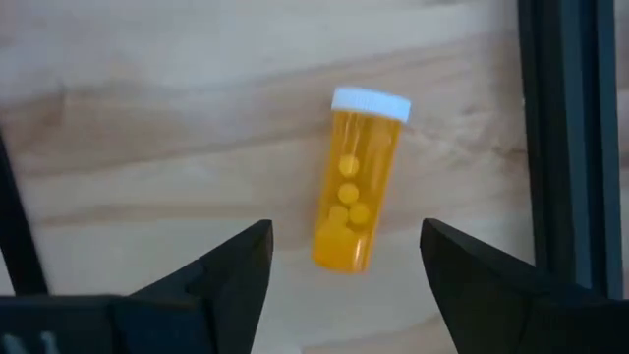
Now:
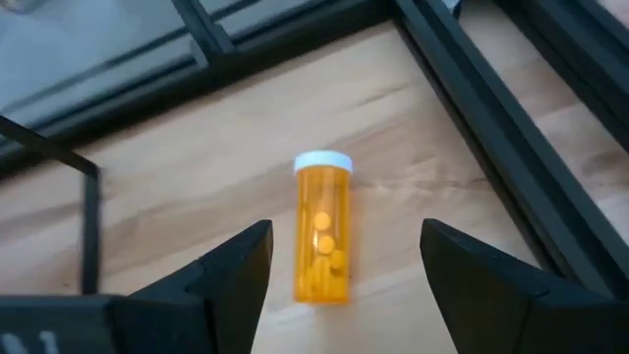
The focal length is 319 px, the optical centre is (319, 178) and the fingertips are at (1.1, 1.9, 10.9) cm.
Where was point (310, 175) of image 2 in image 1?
[356, 118]
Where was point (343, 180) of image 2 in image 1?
[394, 134]
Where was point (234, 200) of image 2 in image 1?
[227, 106]
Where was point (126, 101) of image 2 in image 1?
out of view
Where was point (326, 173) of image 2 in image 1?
[377, 124]
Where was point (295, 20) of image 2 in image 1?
out of view
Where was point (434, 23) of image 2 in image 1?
out of view
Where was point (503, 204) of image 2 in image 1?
[530, 182]
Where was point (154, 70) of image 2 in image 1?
out of view
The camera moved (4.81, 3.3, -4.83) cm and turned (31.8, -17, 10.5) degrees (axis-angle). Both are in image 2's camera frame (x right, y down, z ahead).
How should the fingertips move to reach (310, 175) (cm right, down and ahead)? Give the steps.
In image 1: (356, 118)
Lens distortion: small
With the camera's turn undone = (356, 118) rotated by (-31.8, 17, -10.5) degrees = (469, 288)
Shift in x = 469 - 310 = 159 px
Pixels from centre = 469 - 319 = 150 px
Depth = (focal length * move right - pixels from centre * move ahead) / shift = (319 * 4.81 - 150 * (-4.83)) / 159 = (1534.39 - (-724.5)) / 159 = 2258.89 / 159 = 14.2 cm
Right of the camera = (x - centre x) * depth / focal length = (310 - 319) * 14.2 / 319 = -0.4 cm
Down from the camera = (y - centre y) * depth / focal length = (175 - 178) * 14.2 / 319 = -0.1 cm
Offset = (right, down, depth) - fingertips = (-0.4, -0.1, 14.2) - (1.1, 1.9, 10.9) = (-1.5, -2.0, 3.3) cm
Between the fingers? no
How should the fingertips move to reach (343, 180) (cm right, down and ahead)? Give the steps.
In image 1: (394, 134)
Lens distortion: small
With the camera's turn undone = (394, 134) rotated by (-31.8, 17, -10.5) degrees = (524, 299)
Shift in x = 524 - 343 = 181 px
Pixels from centre = 524 - 319 = 205 px
Depth = (focal length * move right - pixels from centre * move ahead) / shift = (319 * 4.81 - 205 * (-4.83)) / 181 = (1534.39 - (-990.15)) / 181 = 2524.54 / 181 = 13.9 cm
Right of the camera = (x - centre x) * depth / focal length = (343 - 319) * 13.9 / 319 = 1.0 cm
Down from the camera = (y - centre y) * depth / focal length = (180 - 178) * 13.9 / 319 = 0.1 cm
Offset = (right, down, depth) - fingertips = (1.0, 0.1, 13.9) - (1.1, 1.9, 10.9) = (-0.1, -1.8, 3.0) cm
Between the fingers? no
